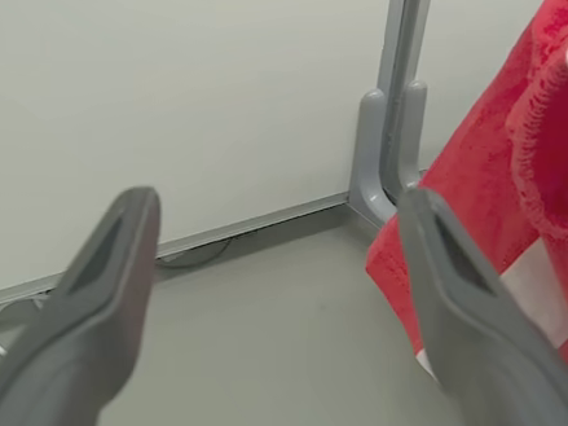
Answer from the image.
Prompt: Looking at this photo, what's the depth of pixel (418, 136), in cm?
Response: 96.9 cm

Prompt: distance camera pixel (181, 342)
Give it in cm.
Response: 80.0 cm

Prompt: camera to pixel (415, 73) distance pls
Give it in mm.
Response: 901 mm

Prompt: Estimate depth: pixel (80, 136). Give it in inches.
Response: 27.2 in

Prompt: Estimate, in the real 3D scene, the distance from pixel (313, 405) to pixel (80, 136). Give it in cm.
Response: 39.8 cm

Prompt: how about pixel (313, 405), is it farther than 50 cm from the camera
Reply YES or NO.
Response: YES

